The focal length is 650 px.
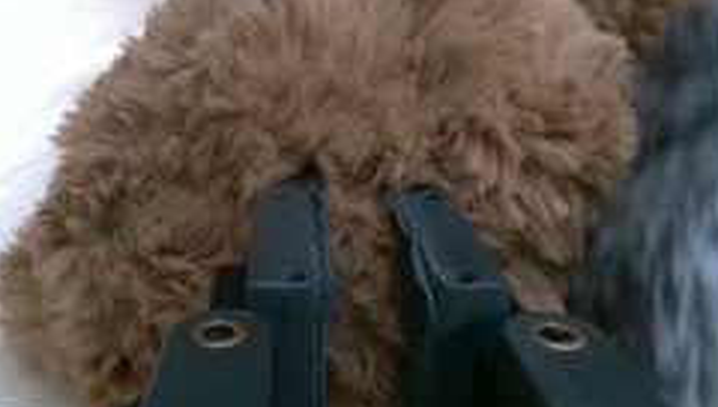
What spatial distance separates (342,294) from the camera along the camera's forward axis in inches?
3.94

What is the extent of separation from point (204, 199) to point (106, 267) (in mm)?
22

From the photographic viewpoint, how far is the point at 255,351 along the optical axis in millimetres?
71

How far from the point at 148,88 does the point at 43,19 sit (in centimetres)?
10.6

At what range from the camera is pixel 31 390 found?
14.8 centimetres

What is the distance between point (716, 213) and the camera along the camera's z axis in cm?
10.5

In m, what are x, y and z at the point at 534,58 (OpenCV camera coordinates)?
(0.032, -0.027, 0.125)

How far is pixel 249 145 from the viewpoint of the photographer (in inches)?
4.48

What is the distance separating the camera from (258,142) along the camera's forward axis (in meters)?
0.11

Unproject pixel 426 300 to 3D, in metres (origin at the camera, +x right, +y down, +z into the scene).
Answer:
(0.008, 0.012, 0.082)

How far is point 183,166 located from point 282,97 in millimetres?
22

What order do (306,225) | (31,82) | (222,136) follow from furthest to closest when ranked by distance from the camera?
(31,82)
(222,136)
(306,225)

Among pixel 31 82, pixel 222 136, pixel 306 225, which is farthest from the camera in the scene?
pixel 31 82

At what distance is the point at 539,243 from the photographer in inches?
4.31

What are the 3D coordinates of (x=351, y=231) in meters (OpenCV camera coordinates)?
(-0.002, 0.005, 0.106)

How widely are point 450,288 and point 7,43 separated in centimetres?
17.4

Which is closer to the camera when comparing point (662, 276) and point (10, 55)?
point (662, 276)

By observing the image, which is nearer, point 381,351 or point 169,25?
point 381,351

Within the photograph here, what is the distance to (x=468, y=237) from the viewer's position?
0.301ft

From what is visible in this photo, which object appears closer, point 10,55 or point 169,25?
point 169,25

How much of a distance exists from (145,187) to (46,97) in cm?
9.4

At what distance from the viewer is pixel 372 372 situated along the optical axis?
0.10 meters

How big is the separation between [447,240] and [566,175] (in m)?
0.03
